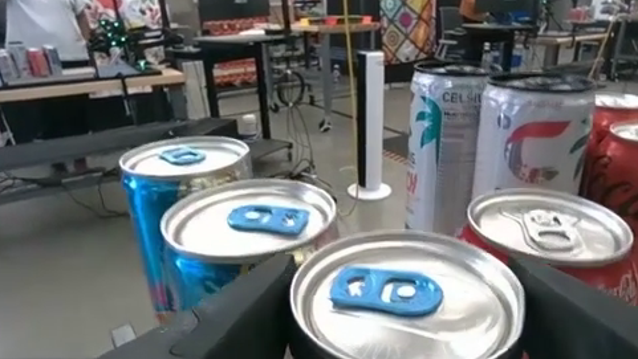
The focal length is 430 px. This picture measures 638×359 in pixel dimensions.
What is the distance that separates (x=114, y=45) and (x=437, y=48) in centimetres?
410.7

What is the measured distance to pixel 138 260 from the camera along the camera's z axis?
7.510ft

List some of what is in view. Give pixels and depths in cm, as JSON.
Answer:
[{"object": "blue can", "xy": [406, 304], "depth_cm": 8.4}]

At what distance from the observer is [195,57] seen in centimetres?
306.4

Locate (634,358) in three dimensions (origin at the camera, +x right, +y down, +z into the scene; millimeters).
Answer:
(47, 27, 58)

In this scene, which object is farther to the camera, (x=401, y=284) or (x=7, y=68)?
(x=7, y=68)

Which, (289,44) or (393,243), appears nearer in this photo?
(393,243)

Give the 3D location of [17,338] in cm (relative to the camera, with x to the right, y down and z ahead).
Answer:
(-120.0, 64.1, 181.2)

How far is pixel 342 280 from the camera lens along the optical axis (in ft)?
0.305

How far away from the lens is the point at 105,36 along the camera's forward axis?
106.74 inches

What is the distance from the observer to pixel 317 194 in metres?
0.143

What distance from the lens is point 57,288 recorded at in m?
2.119

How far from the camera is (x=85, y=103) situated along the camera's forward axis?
2615 millimetres

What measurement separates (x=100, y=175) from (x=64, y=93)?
0.612 meters

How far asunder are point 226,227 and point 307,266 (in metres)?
0.041

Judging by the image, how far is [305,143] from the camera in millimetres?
3823

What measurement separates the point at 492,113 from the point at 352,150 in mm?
3458

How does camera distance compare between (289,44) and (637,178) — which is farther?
(289,44)
